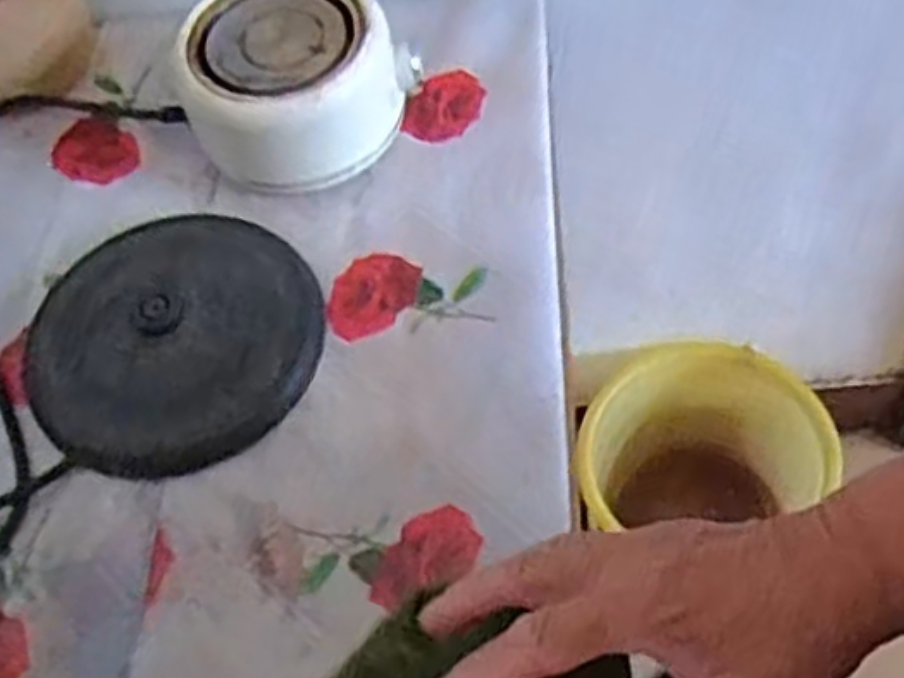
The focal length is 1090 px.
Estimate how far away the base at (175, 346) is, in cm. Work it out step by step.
Endpoints: (25, 346), (324, 346)
Real span ≈ 15.5 cm
Apparent span = 324 - 25 = 299 px
Distance from the camera = focal length · real span / apparent span = 1090 · 15.5 / 299 = 56.5 cm
